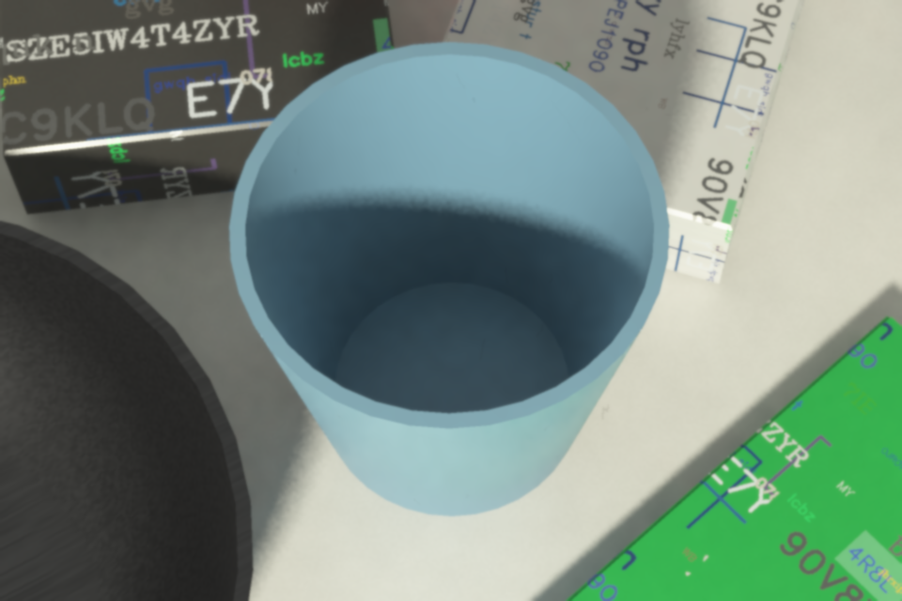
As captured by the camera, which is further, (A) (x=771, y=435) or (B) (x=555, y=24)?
(B) (x=555, y=24)

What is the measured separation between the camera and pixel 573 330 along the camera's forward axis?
0.44 metres

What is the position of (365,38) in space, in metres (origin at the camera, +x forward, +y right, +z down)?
(0.457, -0.020, -0.061)

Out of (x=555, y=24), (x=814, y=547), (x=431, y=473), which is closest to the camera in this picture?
(x=431, y=473)

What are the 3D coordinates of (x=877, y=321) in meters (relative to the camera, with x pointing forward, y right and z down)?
(0.456, 0.098, 0.005)

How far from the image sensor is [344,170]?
412mm

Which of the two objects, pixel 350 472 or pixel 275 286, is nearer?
pixel 275 286

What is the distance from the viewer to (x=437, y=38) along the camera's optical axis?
0.49 meters

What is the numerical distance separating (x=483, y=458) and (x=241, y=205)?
0.07 metres

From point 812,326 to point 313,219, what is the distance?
122 millimetres

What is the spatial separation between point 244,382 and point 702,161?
11.5 cm

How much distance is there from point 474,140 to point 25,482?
124 millimetres

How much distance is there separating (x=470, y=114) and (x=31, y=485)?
0.417 ft

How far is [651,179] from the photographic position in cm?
38.1

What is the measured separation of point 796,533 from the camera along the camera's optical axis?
42.2 centimetres

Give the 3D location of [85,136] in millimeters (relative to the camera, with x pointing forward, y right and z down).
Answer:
(446, -83, -37)

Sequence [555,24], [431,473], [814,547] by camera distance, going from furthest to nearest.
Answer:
[555,24] → [814,547] → [431,473]

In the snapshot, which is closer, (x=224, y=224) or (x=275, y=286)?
(x=275, y=286)

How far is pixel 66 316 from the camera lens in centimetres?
42.3

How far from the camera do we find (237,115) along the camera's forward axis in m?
0.45

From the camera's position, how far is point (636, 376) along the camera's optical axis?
450 mm

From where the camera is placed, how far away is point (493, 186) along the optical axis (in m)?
0.43

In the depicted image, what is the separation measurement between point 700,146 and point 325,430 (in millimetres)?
110
